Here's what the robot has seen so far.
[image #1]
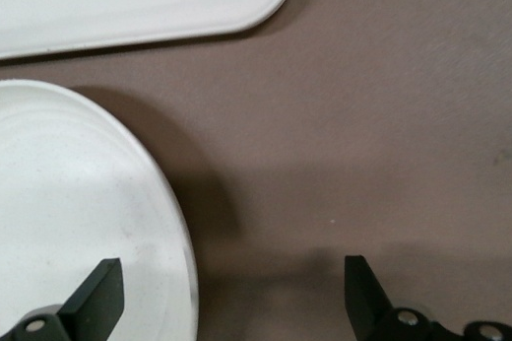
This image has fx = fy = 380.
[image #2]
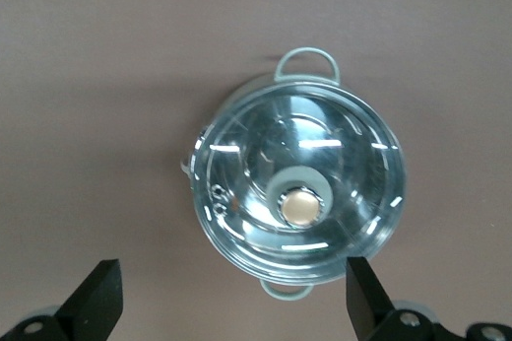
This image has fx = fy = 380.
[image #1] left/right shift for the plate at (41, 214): 11 centimeters left
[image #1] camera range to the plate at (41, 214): 20 centimeters
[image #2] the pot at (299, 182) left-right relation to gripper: Right
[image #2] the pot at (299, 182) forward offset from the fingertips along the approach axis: 22 centimeters
